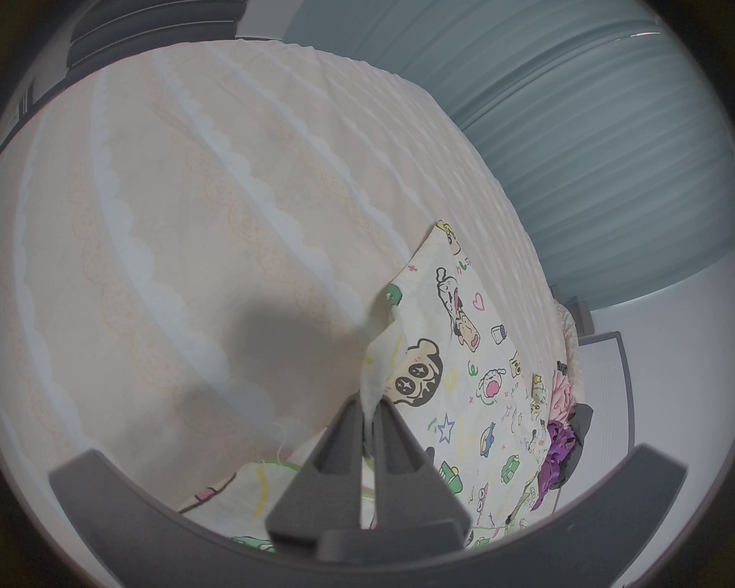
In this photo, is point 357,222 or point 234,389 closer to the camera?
point 234,389

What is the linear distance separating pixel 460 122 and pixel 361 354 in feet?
4.640

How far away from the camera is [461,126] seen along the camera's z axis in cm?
88.6

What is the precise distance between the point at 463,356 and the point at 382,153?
0.786 feet

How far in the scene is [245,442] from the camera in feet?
0.224

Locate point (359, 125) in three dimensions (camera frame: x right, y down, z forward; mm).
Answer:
(-9, -207, 198)

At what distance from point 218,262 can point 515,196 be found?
148.4 centimetres

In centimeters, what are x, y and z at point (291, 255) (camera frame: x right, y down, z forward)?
(-4.4, -2.3, 11.0)

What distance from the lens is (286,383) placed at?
89mm

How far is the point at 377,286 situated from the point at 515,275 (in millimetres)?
427

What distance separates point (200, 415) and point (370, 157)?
24.7cm

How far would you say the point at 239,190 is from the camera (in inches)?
3.90

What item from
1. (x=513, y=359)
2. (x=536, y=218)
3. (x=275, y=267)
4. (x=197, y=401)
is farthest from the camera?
(x=536, y=218)

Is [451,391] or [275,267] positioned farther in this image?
[451,391]

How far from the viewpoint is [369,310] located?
131 mm

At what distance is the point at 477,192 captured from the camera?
402 millimetres

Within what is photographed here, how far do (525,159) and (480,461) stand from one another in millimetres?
1421

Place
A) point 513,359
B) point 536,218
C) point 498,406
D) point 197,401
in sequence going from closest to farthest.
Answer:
point 197,401 < point 498,406 < point 513,359 < point 536,218

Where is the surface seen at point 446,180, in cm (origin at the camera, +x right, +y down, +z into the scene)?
(13.5, -19.5, 29.6)

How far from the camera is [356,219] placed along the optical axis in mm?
147

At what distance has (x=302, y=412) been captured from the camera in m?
0.088

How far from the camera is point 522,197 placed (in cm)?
96.8

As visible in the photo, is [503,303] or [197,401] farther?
[503,303]
